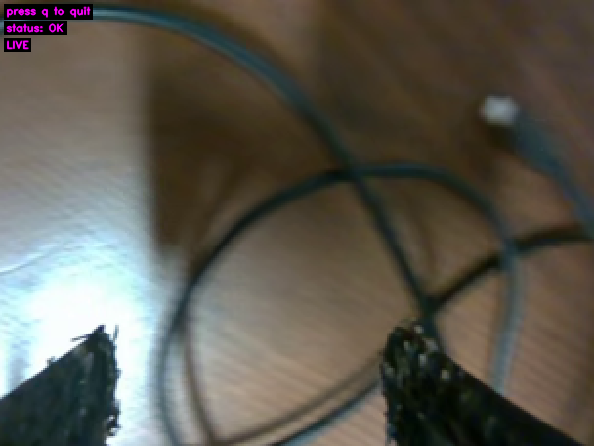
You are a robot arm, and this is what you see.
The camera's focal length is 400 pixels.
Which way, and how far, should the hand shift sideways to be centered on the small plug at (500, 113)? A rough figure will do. It's 9cm right.
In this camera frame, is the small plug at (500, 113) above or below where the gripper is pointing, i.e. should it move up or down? Up, toward the small plug at (500, 113).
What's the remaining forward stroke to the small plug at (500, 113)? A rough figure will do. About 7cm, forward only.
